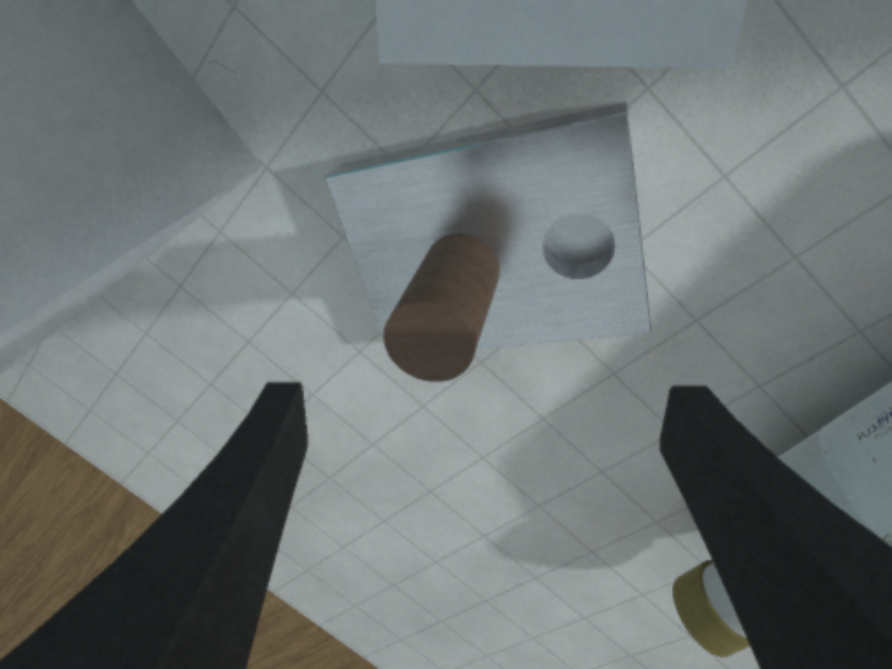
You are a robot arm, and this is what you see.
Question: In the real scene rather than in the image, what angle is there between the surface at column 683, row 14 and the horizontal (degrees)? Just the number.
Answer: 0

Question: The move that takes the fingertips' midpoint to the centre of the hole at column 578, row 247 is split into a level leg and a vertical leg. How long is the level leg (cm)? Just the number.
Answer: 1.6

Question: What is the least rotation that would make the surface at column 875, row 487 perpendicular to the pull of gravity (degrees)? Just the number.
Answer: 61

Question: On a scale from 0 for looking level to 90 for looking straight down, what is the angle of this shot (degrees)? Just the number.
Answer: 56

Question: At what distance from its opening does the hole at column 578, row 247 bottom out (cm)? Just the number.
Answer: 1.1

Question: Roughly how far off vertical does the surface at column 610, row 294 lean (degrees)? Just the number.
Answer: 90

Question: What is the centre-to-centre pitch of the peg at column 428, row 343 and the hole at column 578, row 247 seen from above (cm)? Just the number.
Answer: 3.7

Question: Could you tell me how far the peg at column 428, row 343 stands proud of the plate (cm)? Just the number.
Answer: 4.4

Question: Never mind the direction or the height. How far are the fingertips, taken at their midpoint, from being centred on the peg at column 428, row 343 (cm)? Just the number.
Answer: 2.1

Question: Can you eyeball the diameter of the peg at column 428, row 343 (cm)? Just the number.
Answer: 2.4

